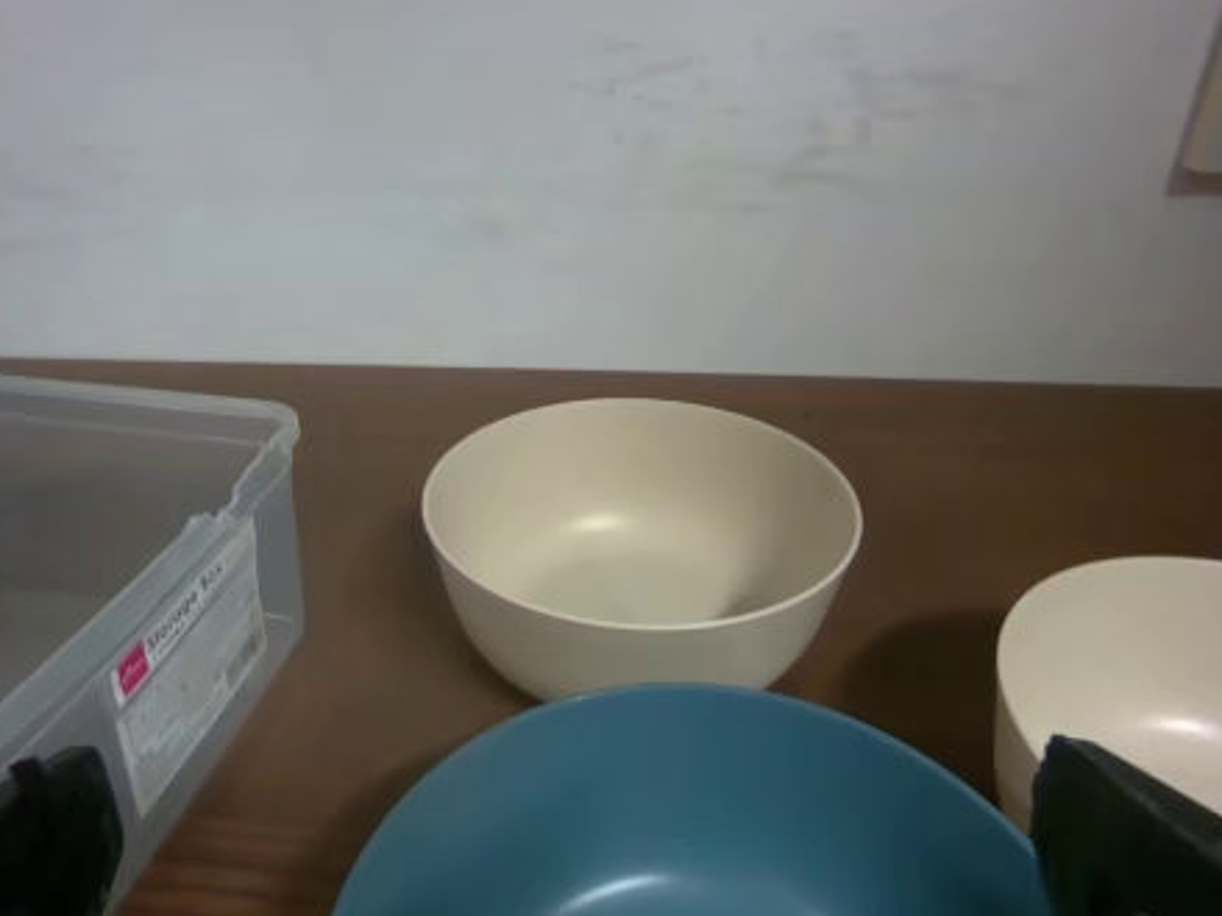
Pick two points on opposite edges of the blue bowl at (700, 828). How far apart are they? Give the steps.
Actual size ~ 15.2 cm
Edge pixels: (382, 826), (1009, 826)
Size in pixels = 1009 - 382 = 627 px
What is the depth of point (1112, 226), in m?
0.570
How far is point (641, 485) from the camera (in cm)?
43.7
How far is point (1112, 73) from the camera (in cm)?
52.8
